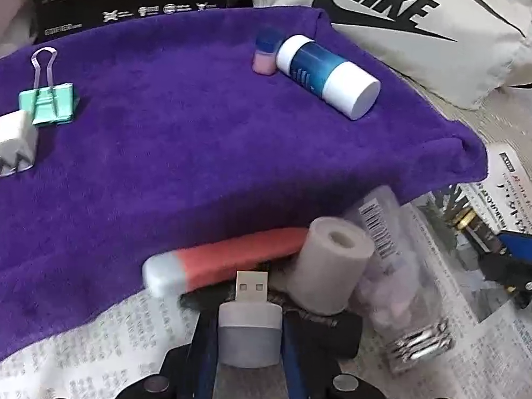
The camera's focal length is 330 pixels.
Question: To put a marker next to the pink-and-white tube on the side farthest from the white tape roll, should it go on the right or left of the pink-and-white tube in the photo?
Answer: Left.

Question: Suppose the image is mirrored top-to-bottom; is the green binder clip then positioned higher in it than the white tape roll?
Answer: No.

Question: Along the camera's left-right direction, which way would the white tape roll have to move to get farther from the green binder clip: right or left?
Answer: Right.

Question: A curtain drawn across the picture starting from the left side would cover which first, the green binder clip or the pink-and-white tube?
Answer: The green binder clip.

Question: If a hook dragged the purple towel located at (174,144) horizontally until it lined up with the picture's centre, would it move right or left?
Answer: Right.

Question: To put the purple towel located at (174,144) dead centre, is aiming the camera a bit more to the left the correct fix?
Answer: Yes.

